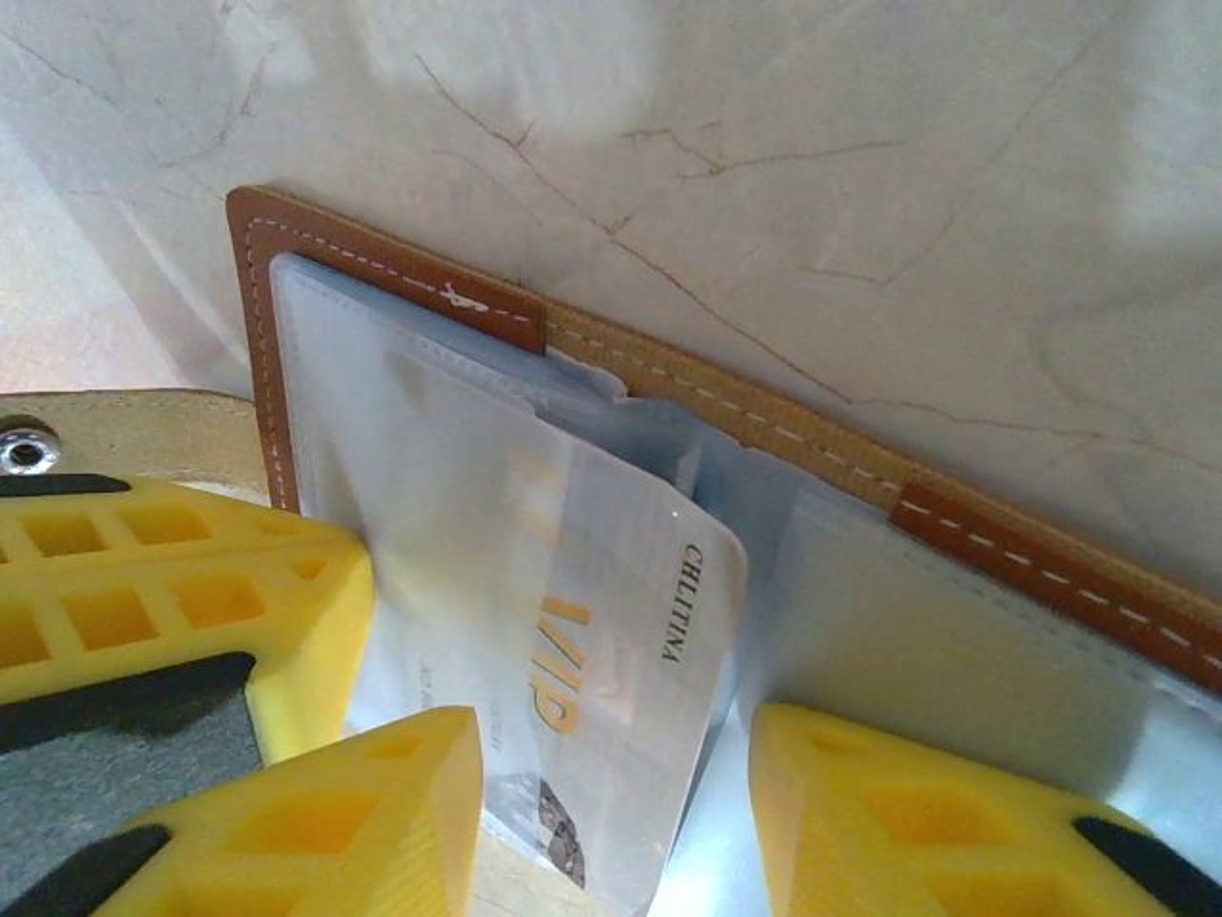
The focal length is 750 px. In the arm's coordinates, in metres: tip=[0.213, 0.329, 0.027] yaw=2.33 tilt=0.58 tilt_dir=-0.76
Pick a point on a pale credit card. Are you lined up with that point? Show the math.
Pale credit card: pixel (631, 648)
Where the gripper would land: (638, 713)
Offset right in the picture ≈ -0.001 m
Offset up in the picture ≈ 0.011 m
Picture right, in the arm's axes = (cos(yaw), sin(yaw)) = (cos(2.33), sin(2.33)) = (-0.688, 0.725)
Picture up, in the arm's axes = (-sin(yaw), cos(yaw)) = (-0.725, -0.688)
Move = offset right × picture right + offset up × picture up = -0.001 × (-0.688, 0.725) + 0.011 × (-0.725, -0.688) = (-0.007, -0.008) m
Target = tip + move = (0.213, 0.329) + (-0.007, -0.008) = (0.206, 0.321) m
Length of the move = √((-0.007)² + (-0.008)²) = 0.011 m
Lined up (within 0.02 m)? 0.011 < 0.02, so yes
